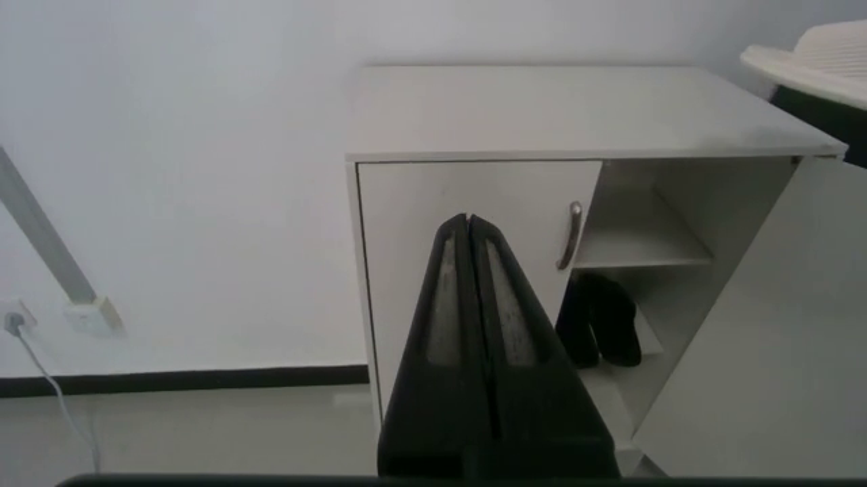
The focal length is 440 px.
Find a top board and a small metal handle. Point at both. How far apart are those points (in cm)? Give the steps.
Top board: at (435, 112), depth ≈ 47.1 cm
Small metal handle: at (564, 261), depth ≈ 49.2 cm
Offset across the image ≈ 21.5 cm
Depth offset = 49.2 - 47.1 = 2.1 cm
Straight-line distance = sqrt(offset across the image^2 + depth offset^2) = sqrt(21.5^2 + 2.1^2) = 21.6 cm
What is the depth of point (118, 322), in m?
0.887
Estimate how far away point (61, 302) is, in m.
0.842
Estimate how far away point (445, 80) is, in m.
0.563
